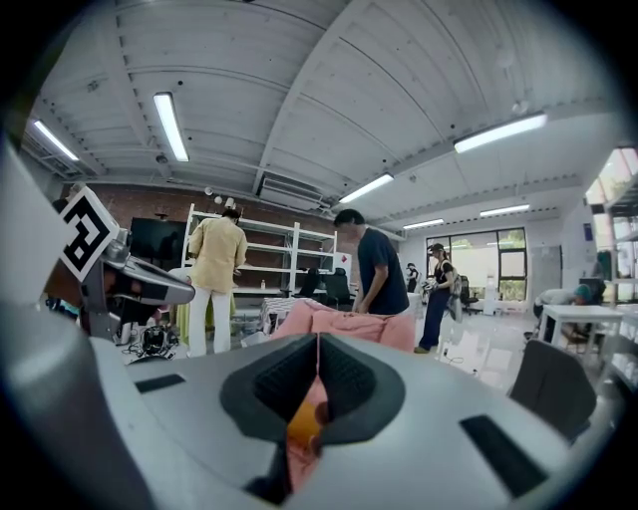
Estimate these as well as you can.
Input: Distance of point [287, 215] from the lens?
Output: approximately 3.51 m
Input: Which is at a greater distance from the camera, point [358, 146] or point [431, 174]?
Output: point [431, 174]
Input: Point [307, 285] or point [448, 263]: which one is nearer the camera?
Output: point [448, 263]
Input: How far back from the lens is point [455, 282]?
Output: approximately 1.70 m
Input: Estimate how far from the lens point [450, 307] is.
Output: approximately 1.75 m
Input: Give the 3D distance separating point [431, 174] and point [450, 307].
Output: approximately 2.32 m
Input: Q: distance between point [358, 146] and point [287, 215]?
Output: approximately 2.19 m
